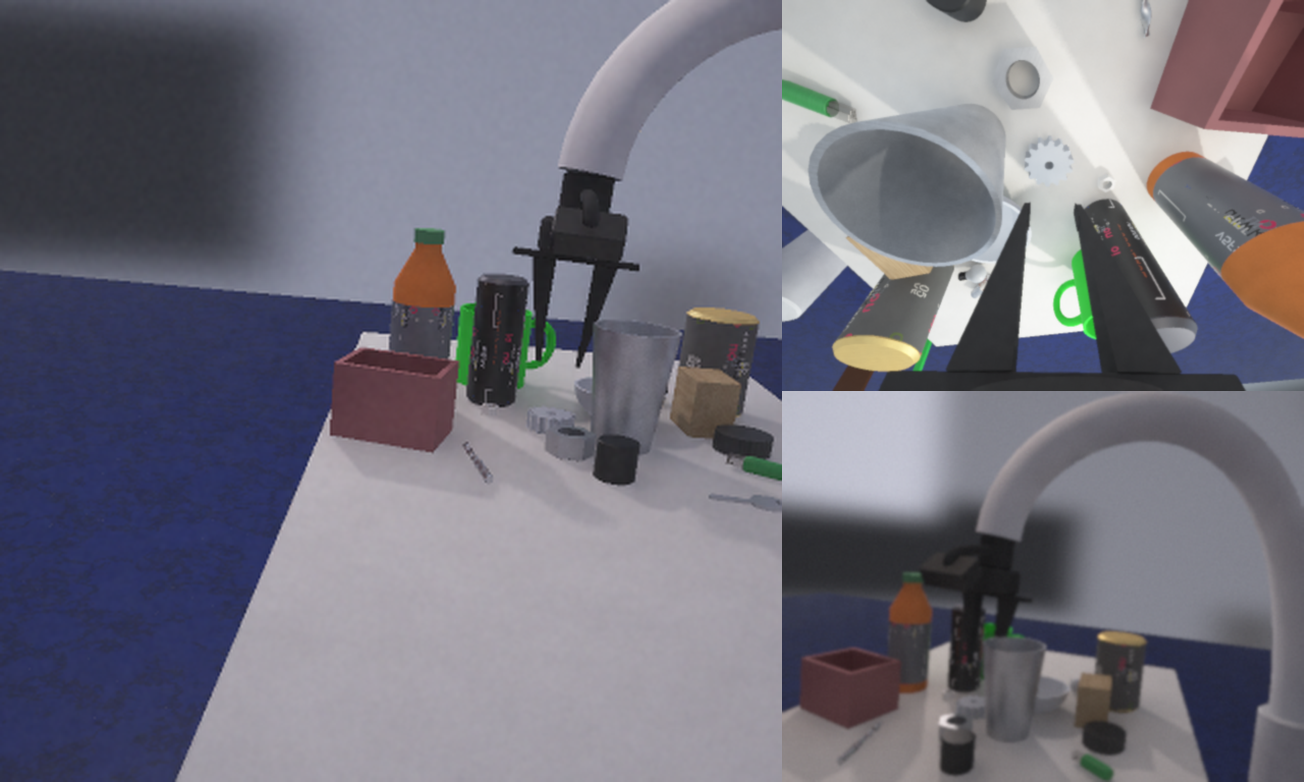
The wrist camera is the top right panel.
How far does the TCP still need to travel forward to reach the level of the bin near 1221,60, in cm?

1.5 cm

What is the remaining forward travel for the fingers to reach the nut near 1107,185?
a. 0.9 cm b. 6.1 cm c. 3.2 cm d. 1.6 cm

b.

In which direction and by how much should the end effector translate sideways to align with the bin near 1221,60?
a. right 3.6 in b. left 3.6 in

a.

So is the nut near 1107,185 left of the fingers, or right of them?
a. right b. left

a.

